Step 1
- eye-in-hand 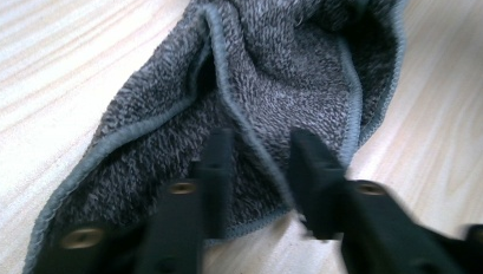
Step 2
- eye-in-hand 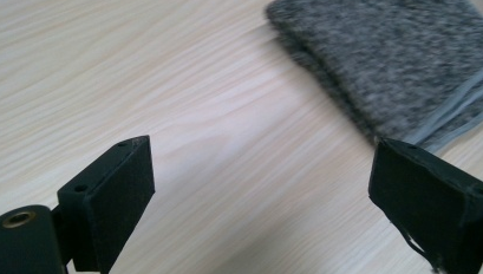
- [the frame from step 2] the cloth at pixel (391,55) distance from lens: 17 centimeters.
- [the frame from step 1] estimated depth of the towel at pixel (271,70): 13 centimeters.
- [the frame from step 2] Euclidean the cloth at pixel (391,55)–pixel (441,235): 14 centimeters.
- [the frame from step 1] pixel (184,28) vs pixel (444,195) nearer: Pixel (184,28).
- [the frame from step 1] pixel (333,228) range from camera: 8 centimeters.
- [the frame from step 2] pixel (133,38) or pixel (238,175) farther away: Pixel (133,38).
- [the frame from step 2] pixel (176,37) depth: 21 centimeters.
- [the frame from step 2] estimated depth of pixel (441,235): 7 centimeters.
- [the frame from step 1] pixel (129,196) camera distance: 9 centimeters.
